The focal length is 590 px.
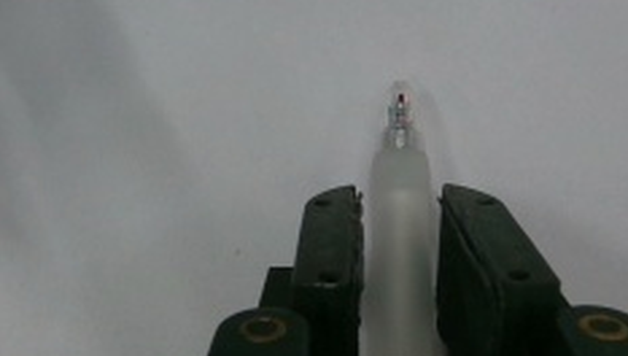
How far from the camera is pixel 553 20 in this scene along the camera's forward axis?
124mm

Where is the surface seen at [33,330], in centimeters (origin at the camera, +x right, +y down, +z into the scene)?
(-5.8, 3.2, 12.5)

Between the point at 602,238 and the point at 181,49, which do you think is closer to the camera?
the point at 602,238

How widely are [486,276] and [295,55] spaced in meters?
0.08

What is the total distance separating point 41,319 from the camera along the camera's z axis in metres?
0.12

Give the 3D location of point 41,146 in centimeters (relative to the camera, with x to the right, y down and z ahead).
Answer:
(-6.3, -0.7, 14.0)

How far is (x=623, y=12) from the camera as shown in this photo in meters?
0.12

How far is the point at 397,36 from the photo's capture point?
13.1cm

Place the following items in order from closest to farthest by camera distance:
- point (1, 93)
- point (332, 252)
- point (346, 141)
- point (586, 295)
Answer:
point (332, 252) < point (586, 295) < point (346, 141) < point (1, 93)

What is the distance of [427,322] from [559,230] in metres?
0.04

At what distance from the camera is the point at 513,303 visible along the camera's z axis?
0.07 m

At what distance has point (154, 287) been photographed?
4.82 inches

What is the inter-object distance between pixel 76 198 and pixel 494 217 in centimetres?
9.4

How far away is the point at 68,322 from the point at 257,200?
0.05 m

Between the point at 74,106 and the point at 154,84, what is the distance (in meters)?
0.02

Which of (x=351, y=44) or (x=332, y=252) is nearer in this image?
(x=332, y=252)

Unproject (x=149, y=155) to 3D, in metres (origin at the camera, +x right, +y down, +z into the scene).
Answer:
(-0.037, -0.005, 0.134)

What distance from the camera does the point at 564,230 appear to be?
109 mm

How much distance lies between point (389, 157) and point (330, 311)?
3.5cm

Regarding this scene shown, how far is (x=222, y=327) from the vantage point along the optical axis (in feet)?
0.22

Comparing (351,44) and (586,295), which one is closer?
(586,295)

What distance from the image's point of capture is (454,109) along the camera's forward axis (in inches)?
4.81

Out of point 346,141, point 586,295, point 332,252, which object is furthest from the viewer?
point 346,141
